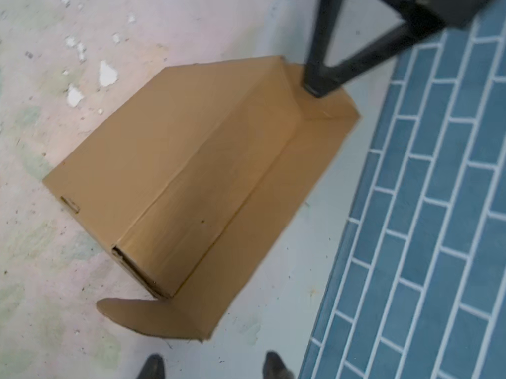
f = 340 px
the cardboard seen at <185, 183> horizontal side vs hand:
left
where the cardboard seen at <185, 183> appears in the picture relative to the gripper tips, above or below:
above
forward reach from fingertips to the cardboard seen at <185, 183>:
10 cm
